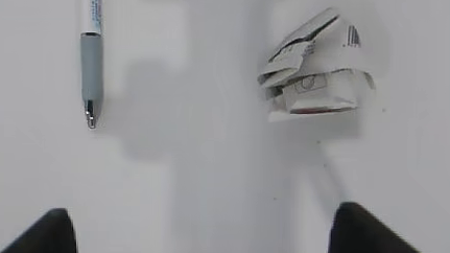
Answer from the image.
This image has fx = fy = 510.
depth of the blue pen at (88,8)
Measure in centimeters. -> 29.1
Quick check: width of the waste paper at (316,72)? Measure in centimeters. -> 5.5
